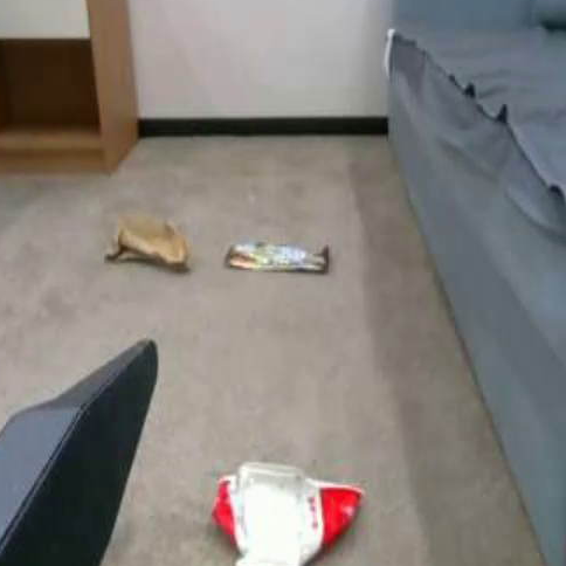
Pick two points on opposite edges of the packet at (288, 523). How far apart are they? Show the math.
Real span ≈ 13.9 cm
Opposite edges: (213, 506), (341, 535)
Apparent span = √((341 - 213)² + (535 - 506)²) = 131 px
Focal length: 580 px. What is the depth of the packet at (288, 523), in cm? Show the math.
Depth = focal length · real span / apparent span = 580 · 13.9 / 131 = 61.5 cm
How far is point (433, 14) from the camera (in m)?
1.652
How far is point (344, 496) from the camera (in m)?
0.639
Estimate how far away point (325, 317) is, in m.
1.005
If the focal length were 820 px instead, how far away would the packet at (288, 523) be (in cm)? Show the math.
Depth = focal length · real span / apparent span = 820 · 13.9 / 131 = 87.0 cm
